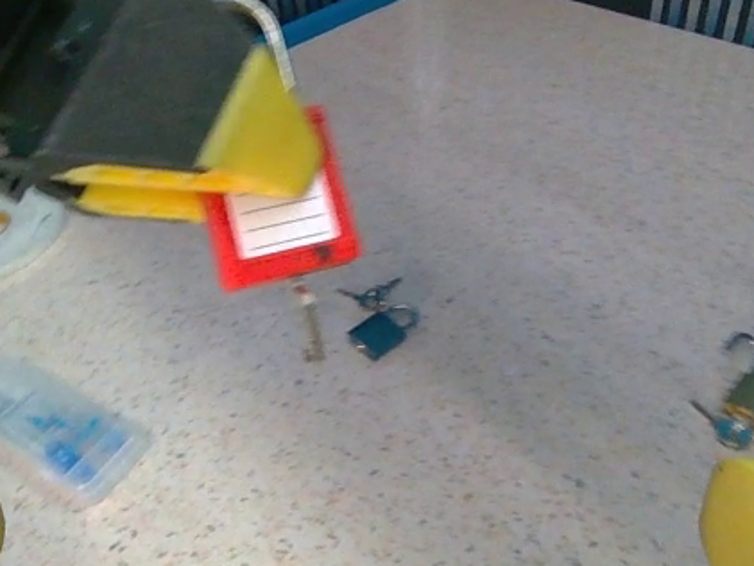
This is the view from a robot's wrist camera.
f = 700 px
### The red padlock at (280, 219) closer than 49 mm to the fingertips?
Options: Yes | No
No

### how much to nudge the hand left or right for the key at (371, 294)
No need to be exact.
right by 17 mm

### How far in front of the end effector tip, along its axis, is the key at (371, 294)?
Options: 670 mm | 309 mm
309 mm

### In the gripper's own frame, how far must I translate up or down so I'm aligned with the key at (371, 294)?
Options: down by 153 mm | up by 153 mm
down by 153 mm

